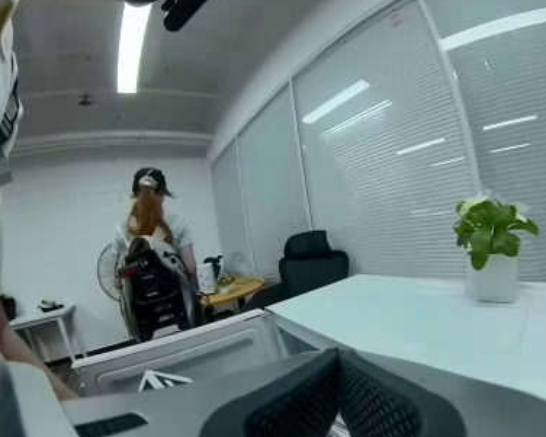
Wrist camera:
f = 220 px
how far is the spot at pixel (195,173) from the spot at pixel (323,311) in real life It's about 12.6 ft.
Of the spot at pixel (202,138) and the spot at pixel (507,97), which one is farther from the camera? The spot at pixel (202,138) is deeper.
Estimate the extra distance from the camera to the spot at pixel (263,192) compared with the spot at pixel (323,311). Approximately 6.3 ft.
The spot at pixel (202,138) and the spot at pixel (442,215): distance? Just about 11.5 ft.
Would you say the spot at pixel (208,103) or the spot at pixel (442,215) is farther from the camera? The spot at pixel (208,103) lies farther out.
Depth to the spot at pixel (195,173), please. 12.5 ft or so.
